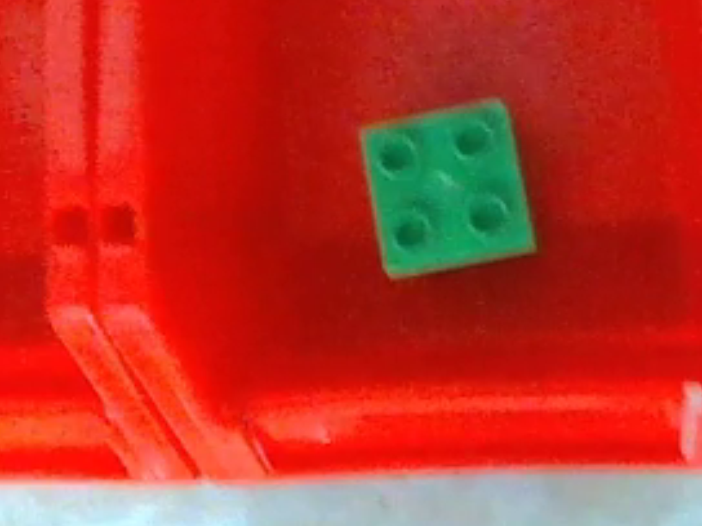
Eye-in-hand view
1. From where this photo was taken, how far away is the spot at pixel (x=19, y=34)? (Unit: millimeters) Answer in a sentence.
The spot at pixel (x=19, y=34) is at a depth of 279 millimeters.
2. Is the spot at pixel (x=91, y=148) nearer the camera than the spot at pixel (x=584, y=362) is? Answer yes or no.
Yes.
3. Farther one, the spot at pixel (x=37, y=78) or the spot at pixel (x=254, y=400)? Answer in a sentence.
For the spot at pixel (x=37, y=78) versus the spot at pixel (x=254, y=400), the deeper object is the spot at pixel (x=37, y=78).
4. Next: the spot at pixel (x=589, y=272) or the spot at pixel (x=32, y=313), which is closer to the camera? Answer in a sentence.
Between the spot at pixel (x=32, y=313) and the spot at pixel (x=589, y=272), the nearer to the camera turns out to be the spot at pixel (x=589, y=272).
